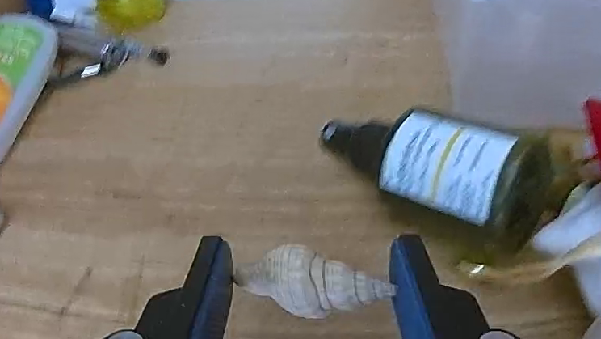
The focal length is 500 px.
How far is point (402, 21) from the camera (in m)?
0.299
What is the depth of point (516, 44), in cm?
19.2
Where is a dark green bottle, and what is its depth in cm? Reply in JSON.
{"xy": [495, 183], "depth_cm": 14.4}
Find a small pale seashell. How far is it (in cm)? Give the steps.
Pixel: (311, 286)
Edges: (300, 317), (325, 257)
Size in the image = sqrt((325 - 300)**2 + (317 - 257)**2) = 65 px
Physical size ~ 1.7 cm
Depth = focal length * physical size / size in the image = 500 * 1.7 / 65 = 13.1 cm
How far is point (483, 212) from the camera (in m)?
0.145
